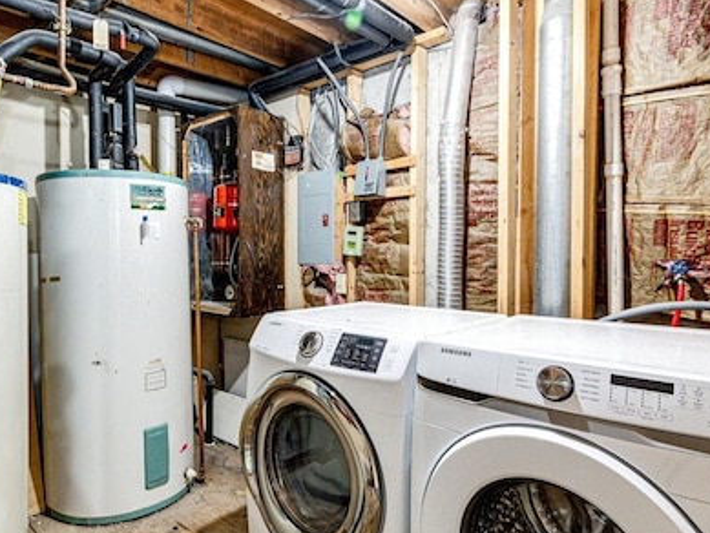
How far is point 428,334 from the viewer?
138cm

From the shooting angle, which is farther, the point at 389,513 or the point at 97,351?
the point at 97,351

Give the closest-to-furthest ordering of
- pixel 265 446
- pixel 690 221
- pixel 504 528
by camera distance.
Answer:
pixel 504 528 → pixel 265 446 → pixel 690 221

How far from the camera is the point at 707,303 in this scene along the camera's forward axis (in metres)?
1.67

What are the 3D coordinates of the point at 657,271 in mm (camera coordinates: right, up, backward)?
(1070, -16, -1927)

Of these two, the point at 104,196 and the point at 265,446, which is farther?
the point at 104,196

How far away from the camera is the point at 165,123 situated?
3069 mm

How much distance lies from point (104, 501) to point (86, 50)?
2027 millimetres

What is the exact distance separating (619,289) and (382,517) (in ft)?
4.09

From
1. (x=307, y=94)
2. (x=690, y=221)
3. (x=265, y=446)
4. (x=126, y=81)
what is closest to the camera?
(x=265, y=446)

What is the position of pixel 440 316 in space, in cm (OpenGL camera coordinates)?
(29, -18, -181)

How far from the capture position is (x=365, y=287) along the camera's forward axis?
275 cm

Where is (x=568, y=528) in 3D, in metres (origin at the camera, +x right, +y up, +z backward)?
(0.48, -0.60, -1.21)

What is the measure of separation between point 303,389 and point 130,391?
103 centimetres

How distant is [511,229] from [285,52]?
5.64 feet

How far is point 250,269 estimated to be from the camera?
277cm

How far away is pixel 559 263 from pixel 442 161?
2.26ft

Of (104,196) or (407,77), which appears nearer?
(104,196)

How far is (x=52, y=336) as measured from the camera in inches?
77.8

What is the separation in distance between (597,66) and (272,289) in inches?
74.7

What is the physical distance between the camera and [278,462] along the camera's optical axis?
63.1 inches

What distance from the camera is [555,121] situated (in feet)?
6.54

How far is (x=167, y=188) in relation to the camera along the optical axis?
2.15 metres
